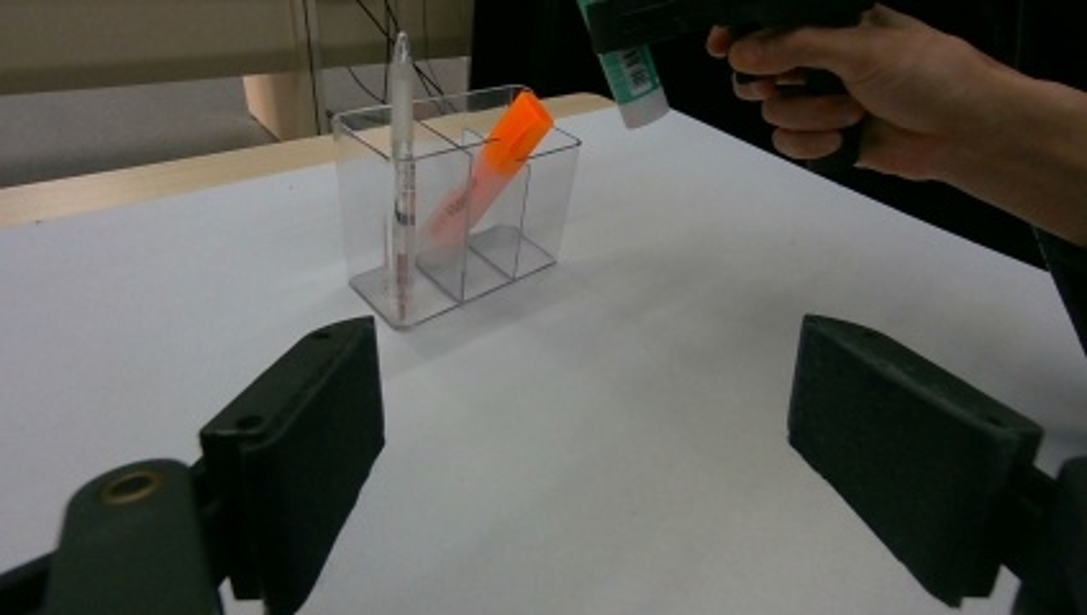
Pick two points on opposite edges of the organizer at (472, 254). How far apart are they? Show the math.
Physical size ≈ 13.2 cm
Opposite edges: (345, 224), (570, 188)
Apparent size = √((570 − 345)² + (224 − 188)²) = 228 px
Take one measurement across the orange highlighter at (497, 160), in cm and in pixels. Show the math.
Physical size ≈ 9.0 cm
Opposite edges: (435, 244), (539, 104)
Apparent size = √((539 − 435)² + (244 − 104)²) = 174 px
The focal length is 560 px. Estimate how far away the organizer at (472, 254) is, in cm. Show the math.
Depth = focal length × physical size ÷ apparent size = 560 × 13.2 ÷ 228 = 32.4 cm
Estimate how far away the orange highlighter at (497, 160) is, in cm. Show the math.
Depth = focal length × physical size ÷ apparent size = 560 × 9.0 ÷ 174 = 29.0 cm
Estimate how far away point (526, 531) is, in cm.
22.8
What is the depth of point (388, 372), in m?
0.285
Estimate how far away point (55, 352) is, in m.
0.265
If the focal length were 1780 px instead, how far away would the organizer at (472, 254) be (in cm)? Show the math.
Depth = focal length × physical size ÷ apparent size = 1780 × 13.2 ÷ 228 = 103.1 cm
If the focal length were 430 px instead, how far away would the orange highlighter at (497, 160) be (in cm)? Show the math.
Depth = focal length × physical size ÷ apparent size = 430 × 9.0 ÷ 174 = 22.2 cm
